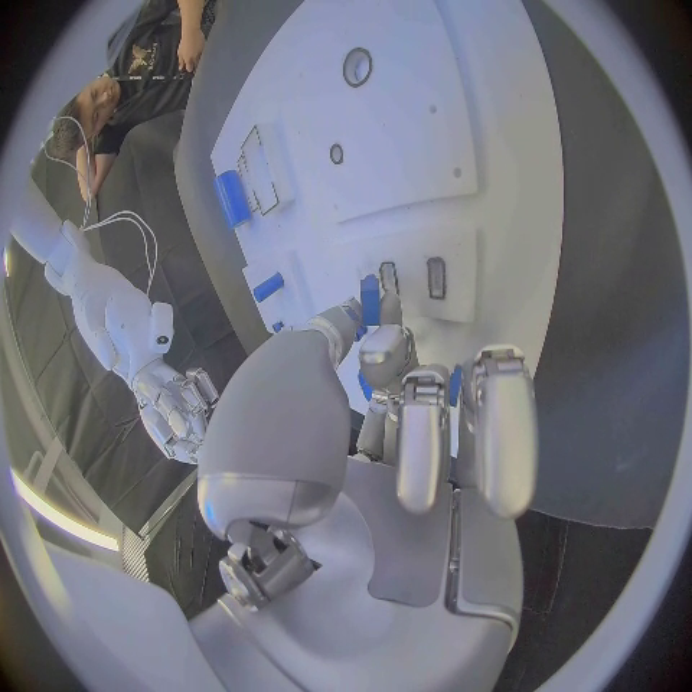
<question>What depth would a depth sensor at the camera report for point (180,270)?</question>
<answer>Point (180,270) is at a depth of 73.5 cm.</answer>
<question>What depth would a depth sensor at the camera report for point (225,290)?</question>
<answer>Point (225,290) is at a depth of 47.9 cm.</answer>
<question>What depth would a depth sensor at the camera report for point (201,280)?</question>
<answer>Point (201,280) is at a depth of 83.9 cm.</answer>
